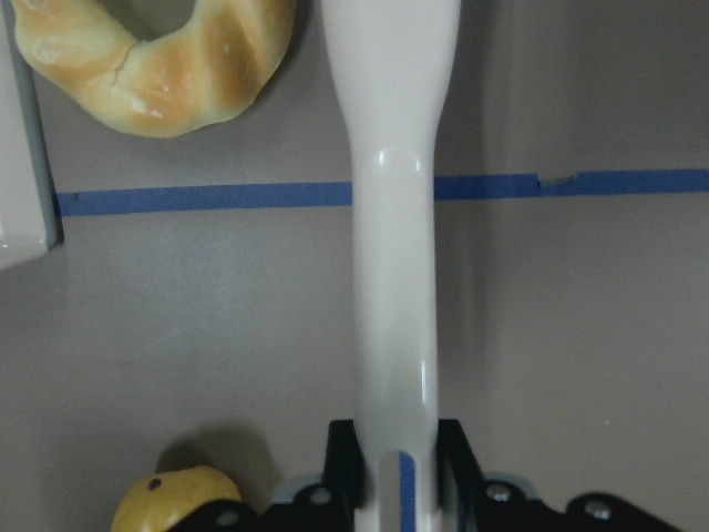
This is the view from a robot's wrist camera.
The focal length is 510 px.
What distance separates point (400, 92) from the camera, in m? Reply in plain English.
The depth is 0.138 m.

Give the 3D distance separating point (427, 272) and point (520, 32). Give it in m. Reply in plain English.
Just about 0.116 m.

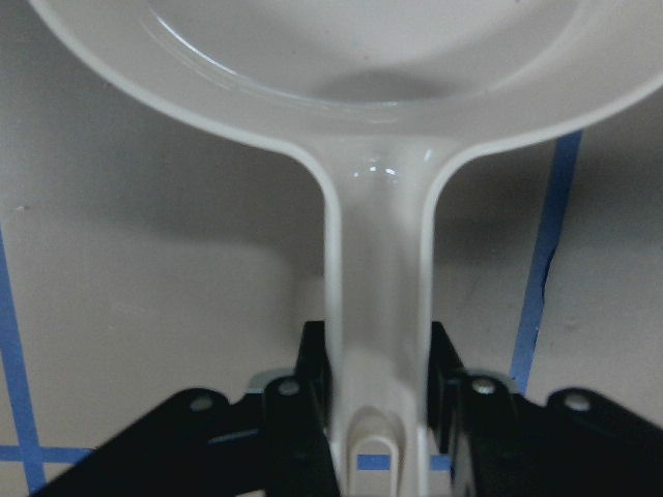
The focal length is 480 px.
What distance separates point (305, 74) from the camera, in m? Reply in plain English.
The depth is 0.176 m.

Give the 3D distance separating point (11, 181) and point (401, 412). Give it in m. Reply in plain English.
Just about 0.178 m.

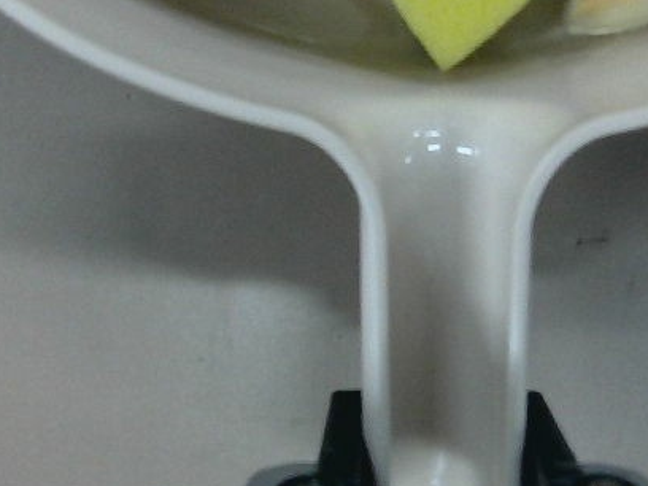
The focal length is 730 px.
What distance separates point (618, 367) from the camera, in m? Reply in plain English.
The depth is 0.211 m.

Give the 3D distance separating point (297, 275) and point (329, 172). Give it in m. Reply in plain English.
Just about 0.030 m.

